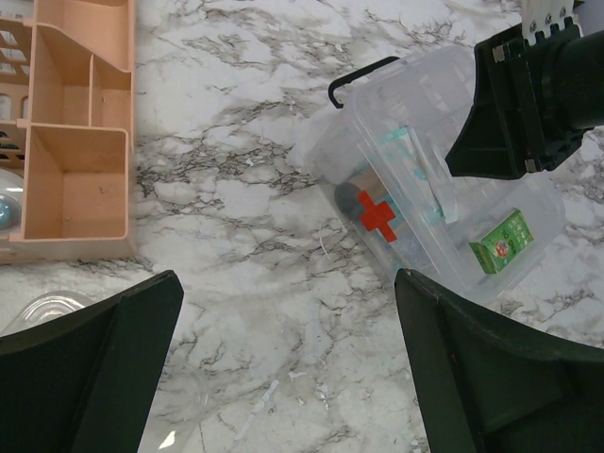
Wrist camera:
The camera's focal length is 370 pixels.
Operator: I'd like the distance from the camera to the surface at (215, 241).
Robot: About 14.4 inches.
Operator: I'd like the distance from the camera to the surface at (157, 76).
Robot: About 15.0 inches.
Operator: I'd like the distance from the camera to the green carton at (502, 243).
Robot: About 12.7 inches.
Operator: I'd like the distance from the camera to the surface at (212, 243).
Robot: About 14.3 inches.
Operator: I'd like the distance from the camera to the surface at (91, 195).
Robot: About 13.1 inches.
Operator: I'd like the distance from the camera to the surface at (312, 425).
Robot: About 14.1 inches.
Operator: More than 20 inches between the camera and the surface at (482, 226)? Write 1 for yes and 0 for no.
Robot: 0
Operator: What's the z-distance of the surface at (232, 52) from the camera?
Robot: About 16.4 inches.
